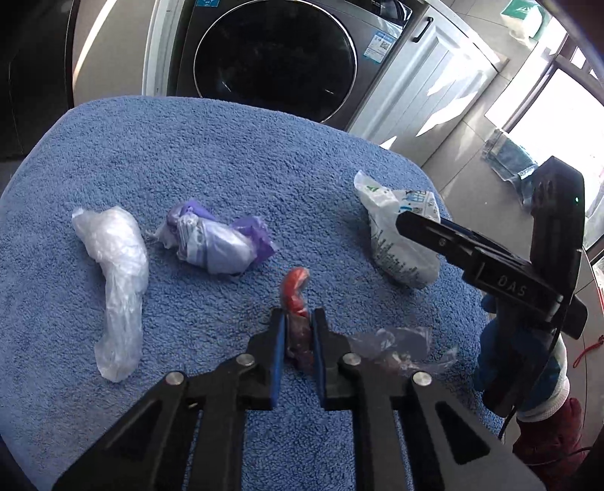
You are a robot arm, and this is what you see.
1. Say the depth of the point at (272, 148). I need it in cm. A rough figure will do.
22 centimetres
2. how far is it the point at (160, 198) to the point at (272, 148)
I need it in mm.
125 millimetres
